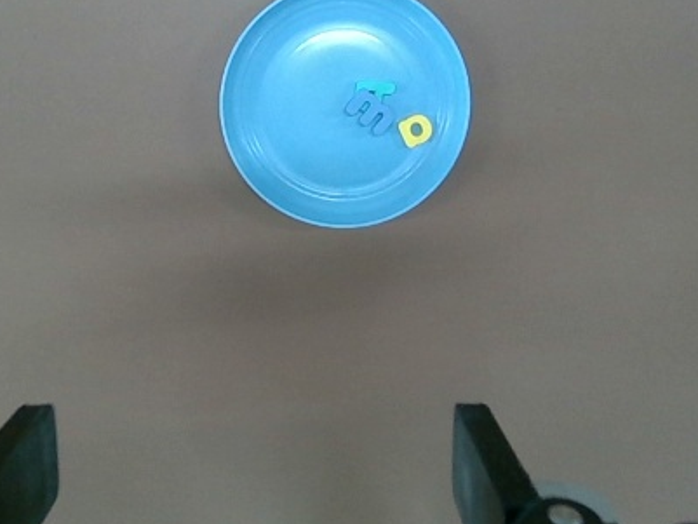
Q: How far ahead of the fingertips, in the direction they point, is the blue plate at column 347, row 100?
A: 39.3 cm
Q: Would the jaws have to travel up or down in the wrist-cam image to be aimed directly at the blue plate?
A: up
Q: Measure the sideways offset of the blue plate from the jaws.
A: 4.8 cm to the right
